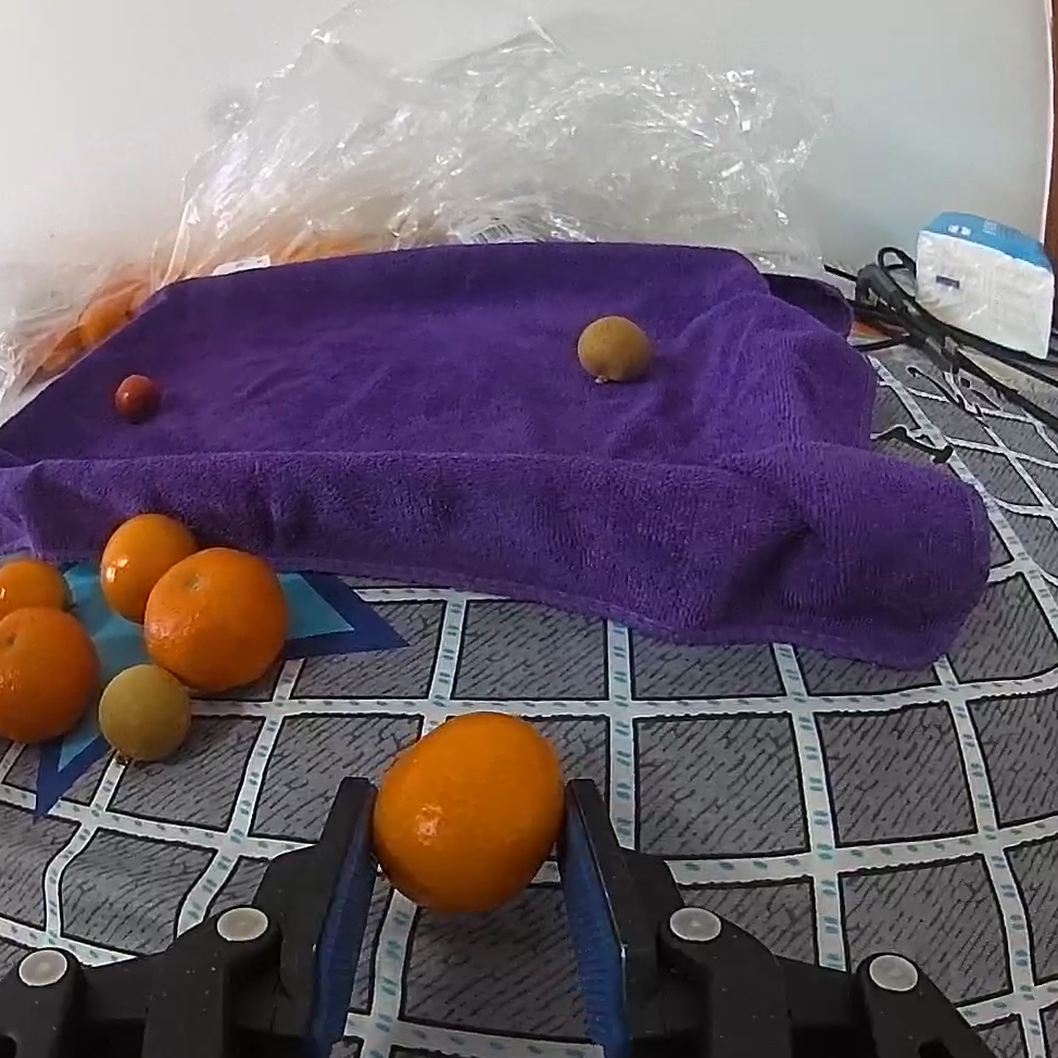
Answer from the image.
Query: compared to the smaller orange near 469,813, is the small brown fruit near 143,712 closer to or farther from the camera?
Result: farther
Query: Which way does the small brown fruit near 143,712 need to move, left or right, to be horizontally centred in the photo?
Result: right
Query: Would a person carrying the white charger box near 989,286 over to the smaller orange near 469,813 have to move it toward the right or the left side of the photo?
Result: left
